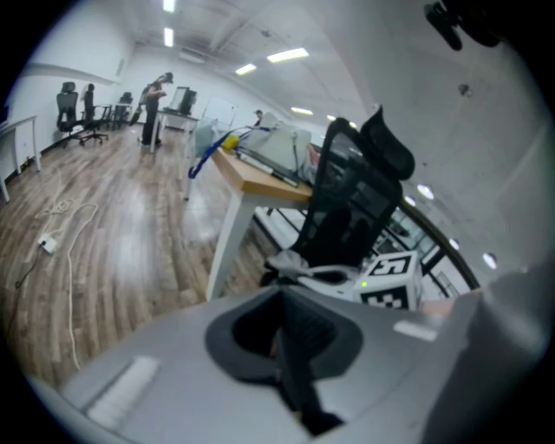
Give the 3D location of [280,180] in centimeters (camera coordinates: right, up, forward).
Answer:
(0.8, 11.9, 36.0)

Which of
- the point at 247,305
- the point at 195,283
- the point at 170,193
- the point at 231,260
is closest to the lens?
the point at 247,305

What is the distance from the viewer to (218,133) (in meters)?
0.416

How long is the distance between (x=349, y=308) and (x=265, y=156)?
20.72 inches

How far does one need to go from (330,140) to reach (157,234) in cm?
119.5

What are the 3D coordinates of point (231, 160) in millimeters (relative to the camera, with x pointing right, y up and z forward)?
(-118, 160, 308)

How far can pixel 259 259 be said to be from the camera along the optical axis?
1.098 m

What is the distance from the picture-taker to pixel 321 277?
233 millimetres

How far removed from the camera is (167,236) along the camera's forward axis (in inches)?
32.17

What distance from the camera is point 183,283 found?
645 mm

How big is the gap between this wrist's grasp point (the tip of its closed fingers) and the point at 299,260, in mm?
159

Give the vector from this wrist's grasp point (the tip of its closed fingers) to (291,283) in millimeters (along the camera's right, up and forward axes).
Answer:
(21, -71, 141)

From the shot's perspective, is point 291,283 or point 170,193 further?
point 170,193

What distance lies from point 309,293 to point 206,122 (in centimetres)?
57.8

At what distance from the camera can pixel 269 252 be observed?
4.017ft

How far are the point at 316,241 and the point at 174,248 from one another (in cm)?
94.5

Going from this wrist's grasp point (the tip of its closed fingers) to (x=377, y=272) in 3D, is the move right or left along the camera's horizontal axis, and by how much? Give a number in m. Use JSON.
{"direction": "right", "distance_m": 0.121}

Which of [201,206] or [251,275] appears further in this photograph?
[201,206]

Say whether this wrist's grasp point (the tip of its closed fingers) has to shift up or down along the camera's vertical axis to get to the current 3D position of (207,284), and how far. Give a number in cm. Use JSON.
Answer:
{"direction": "down", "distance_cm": 33.7}

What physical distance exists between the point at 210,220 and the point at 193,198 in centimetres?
42.0

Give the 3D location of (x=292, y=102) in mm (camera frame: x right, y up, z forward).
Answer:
(572, 4572, 3899)

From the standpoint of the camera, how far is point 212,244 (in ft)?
3.257

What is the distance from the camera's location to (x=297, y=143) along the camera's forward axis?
464 mm

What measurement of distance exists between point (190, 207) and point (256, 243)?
30.40 inches

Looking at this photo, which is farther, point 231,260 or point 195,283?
point 195,283

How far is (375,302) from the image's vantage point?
0.369ft

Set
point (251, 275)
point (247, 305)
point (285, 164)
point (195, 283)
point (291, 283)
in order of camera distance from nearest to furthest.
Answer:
point (247, 305)
point (291, 283)
point (285, 164)
point (195, 283)
point (251, 275)
